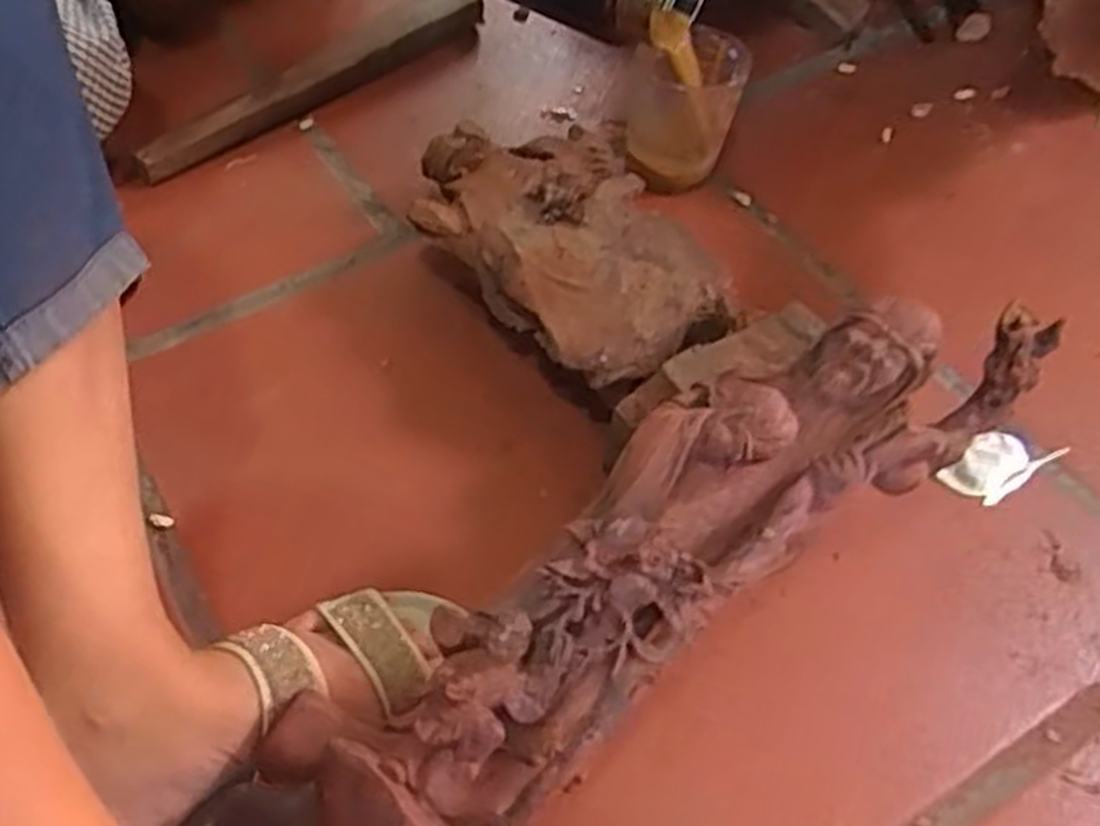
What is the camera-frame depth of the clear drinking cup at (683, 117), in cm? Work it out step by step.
Edges: (699, 25), (699, 186)
Physical size parallel to the image plane ≈ 13.1 cm
Size in the image = 186 - 25 = 161 px
Focal length ≈ 930 px
Depth = focal length · physical size / size in the image = 930 · 13.1 / 161 = 75.7 cm
